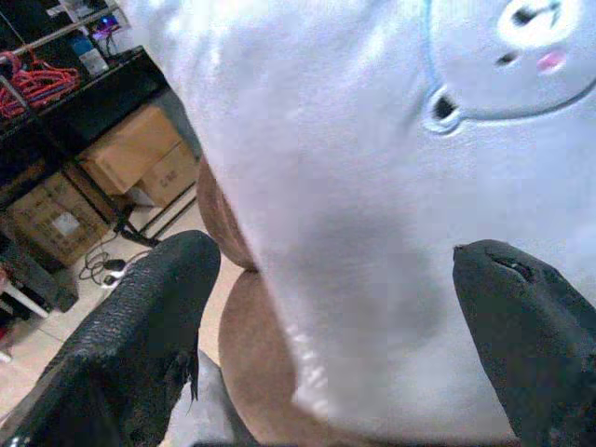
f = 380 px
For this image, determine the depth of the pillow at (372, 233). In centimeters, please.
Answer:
Roughly 19.2 cm from the viewpoint.
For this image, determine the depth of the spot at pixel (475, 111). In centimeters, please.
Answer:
Roughly 16.1 cm from the viewpoint.
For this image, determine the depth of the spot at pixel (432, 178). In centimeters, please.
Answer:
Roughly 17.5 cm from the viewpoint.
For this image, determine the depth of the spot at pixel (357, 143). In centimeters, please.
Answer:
Roughly 17.5 cm from the viewpoint.
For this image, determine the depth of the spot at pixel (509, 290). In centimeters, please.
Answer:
Roughly 7.6 cm from the viewpoint.
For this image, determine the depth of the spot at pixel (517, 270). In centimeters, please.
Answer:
Roughly 7.8 cm from the viewpoint.
